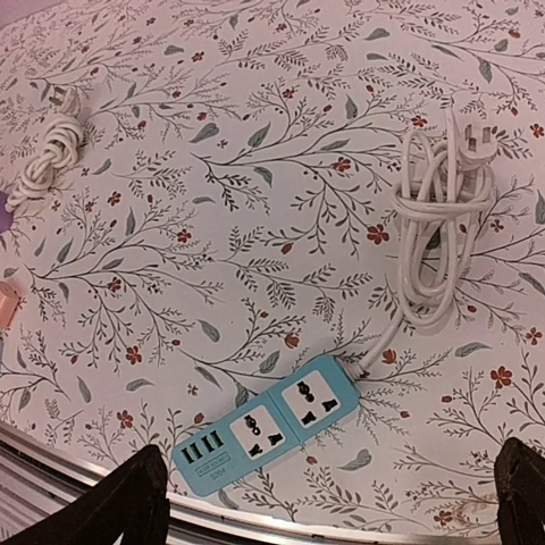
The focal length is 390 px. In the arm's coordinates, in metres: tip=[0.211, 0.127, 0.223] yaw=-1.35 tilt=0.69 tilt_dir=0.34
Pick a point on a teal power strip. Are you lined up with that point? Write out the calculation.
Teal power strip: at (313, 397)
Going straight down, the gripper lands at: (354, 405)
Offset right in the image ~ -0.030 m
Offset up in the image ~ 0.007 m
Image right, in the arm's axes = (cos(yaw), sin(yaw)) = (cos(-1.35), sin(-1.35)) = (0.219, -0.976)
Image up, in the arm's axes = (-sin(yaw), cos(yaw)) = (0.976, 0.219)
Move = offset right * image right + offset up * image up = -0.030 * (0.219, -0.976) + 0.007 * (0.976, 0.219) = (0.000, 0.031) m
Goal = tip + move = (0.211, 0.127) + (0.000, 0.031) = (0.211, 0.158) m
Length of the move = sqrt(0.000**2 + 0.031**2) = 0.031 m
Lined up (within 0.02 m)? 0.031 >= 0.02, so no
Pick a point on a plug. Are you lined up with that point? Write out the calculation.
Plug: at (477, 142)
Going straight down, the gripper lands at: (354, 405)
Offset right in the image ~ 0.109 m
Offset up in the image ~ 0.200 m
Image right, in the arm's axes = (cos(yaw), sin(yaw)) = (cos(-1.35), sin(-1.35)) = (0.219, -0.976)
Image up, in the arm's axes = (-sin(yaw), cos(yaw)) = (0.976, 0.219)
Move = offset right * image right + offset up * image up = 0.109 * (0.219, -0.976) + 0.200 * (0.976, 0.219) = (0.219, -0.063) m
Goal = tip + move = (0.211, 0.127) + (0.219, -0.063) = (0.430, 0.064) m
Length of the move = sqrt(0.219**2 + (-0.063)**2) = 0.228 m
Lined up (within 0.02 m)? 0.228 >= 0.02, so no
